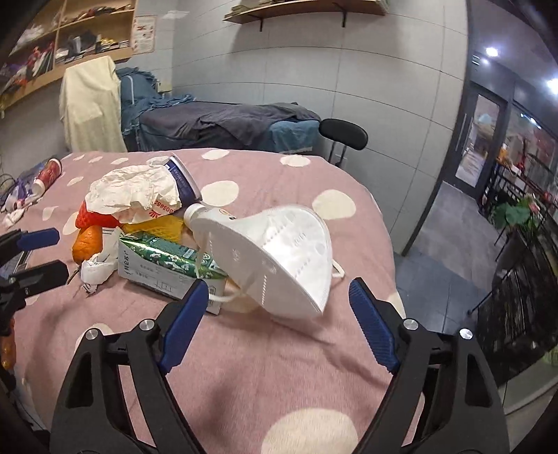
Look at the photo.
How far is the surface at (370, 377) from where the picture was taken?
[A] 22 cm
[B] 13 cm
Answer: B
Judge whether the surface at (252, 100) lies more than 81 cm away from the camera.
[A] Yes
[B] No
Answer: A
What is the distance between the camera and the surface at (215, 388)?
[A] 12 cm
[B] 50 cm
[C] 102 cm
[D] 24 cm
Answer: A
Need depth of the surface at (378, 242) from the camera.
[A] 61 cm
[B] 27 cm
[C] 91 cm
[D] 41 cm
Answer: B
For this image, is the camera closer to the surface at (409, 189) or not, when compared with the surface at (175, 197)?
[A] Yes
[B] No
Answer: B
Given 6 cm, is the surface at (311, 276) nearer the camera than that?
[A] No
[B] Yes
Answer: A
What is the Euclidean distance between the surface at (370, 377) and the surface at (311, 276)?
[A] 6 cm
[B] 10 cm
Answer: B
